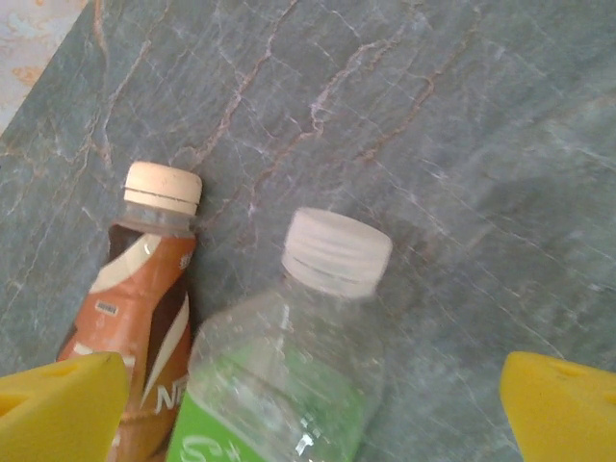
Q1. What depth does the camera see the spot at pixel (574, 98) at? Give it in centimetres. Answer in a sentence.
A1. The spot at pixel (574, 98) is at a depth of 11.3 centimeters.

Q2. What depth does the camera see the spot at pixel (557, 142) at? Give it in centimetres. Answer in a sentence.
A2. The spot at pixel (557, 142) is at a depth of 11.6 centimeters.

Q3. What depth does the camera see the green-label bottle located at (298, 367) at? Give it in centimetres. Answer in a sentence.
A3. The green-label bottle located at (298, 367) is at a depth of 11.2 centimeters.

